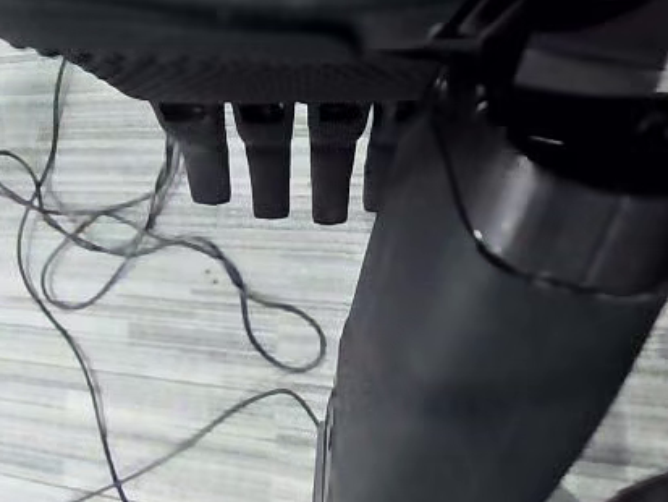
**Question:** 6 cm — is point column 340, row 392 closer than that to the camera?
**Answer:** no

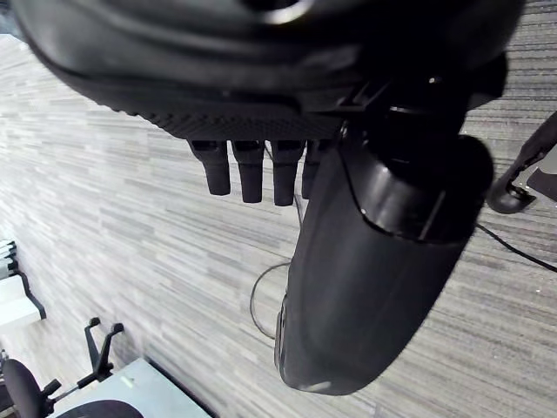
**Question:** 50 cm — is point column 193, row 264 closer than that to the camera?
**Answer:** no

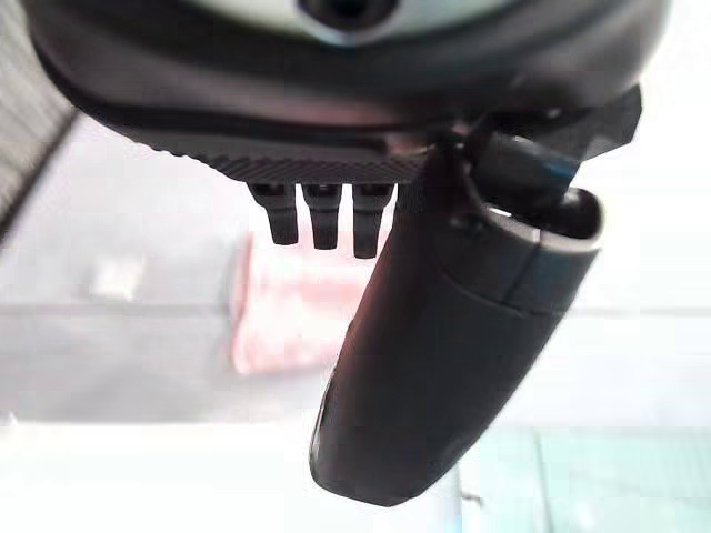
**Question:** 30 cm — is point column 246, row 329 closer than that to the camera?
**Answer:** no

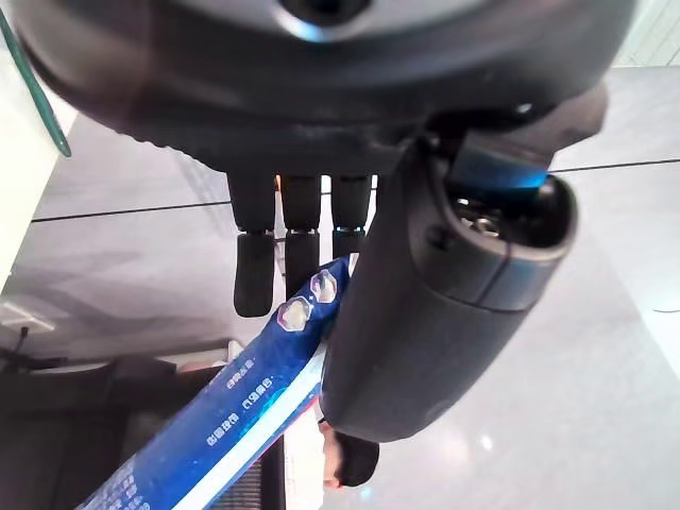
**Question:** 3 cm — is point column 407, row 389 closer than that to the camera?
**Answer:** no

